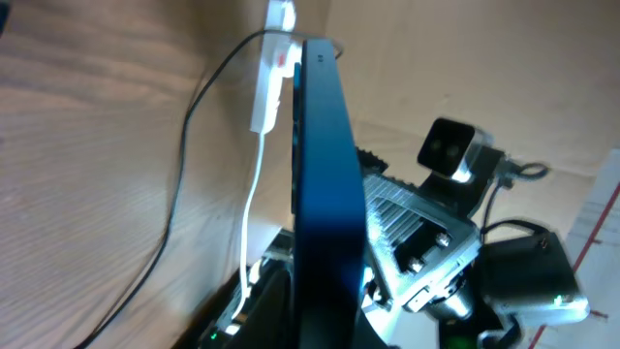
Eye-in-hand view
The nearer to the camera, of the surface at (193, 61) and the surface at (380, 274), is the surface at (380, 274).
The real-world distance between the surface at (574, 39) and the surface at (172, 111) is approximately 87.7 cm.
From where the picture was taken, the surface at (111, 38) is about 22.6 cm away.
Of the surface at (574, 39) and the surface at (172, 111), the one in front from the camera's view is the surface at (172, 111).
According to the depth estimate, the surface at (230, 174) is 50.0 cm from the camera.
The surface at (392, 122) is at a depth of 89.0 cm.
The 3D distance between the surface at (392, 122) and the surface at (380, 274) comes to 77.3 cm.
